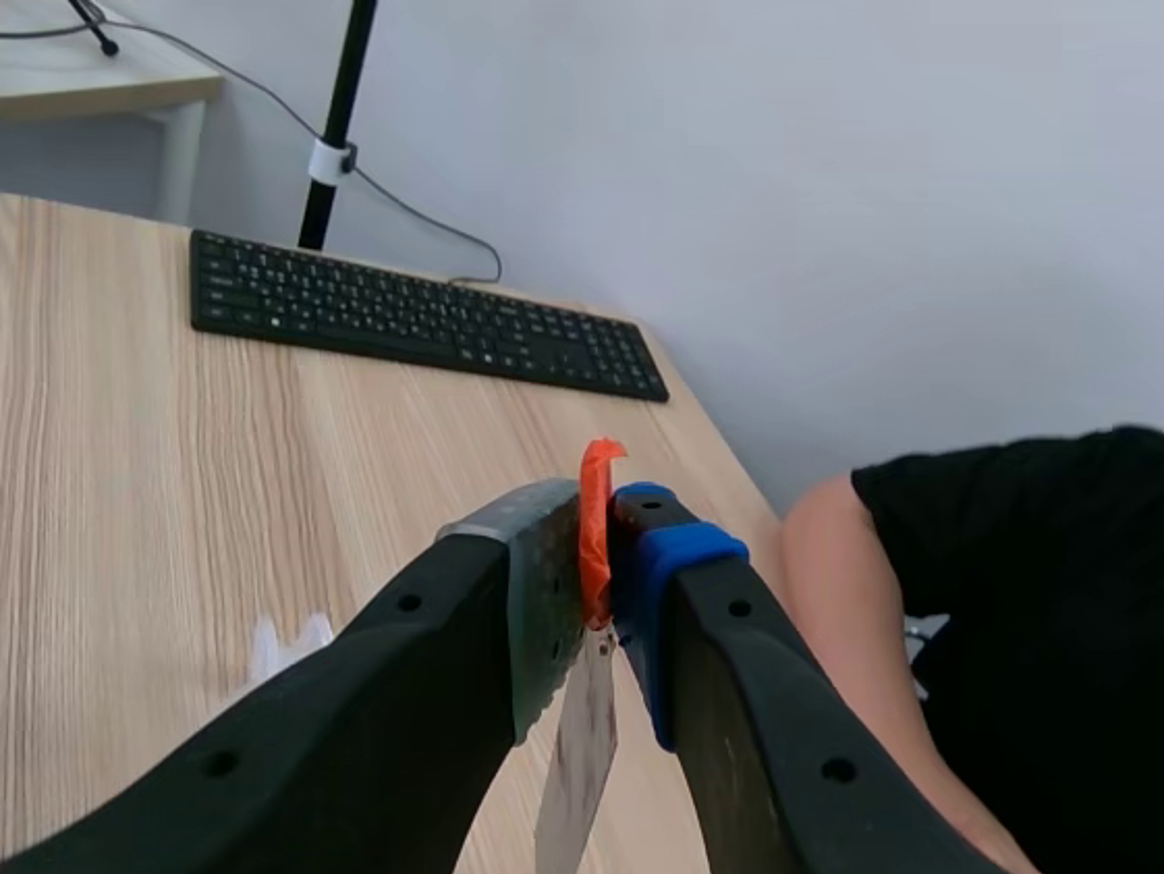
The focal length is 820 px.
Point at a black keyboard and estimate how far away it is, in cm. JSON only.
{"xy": [252, 289], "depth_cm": 61.2}
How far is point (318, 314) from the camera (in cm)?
63.1
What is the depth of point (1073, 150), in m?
0.69
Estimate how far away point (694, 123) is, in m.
0.78
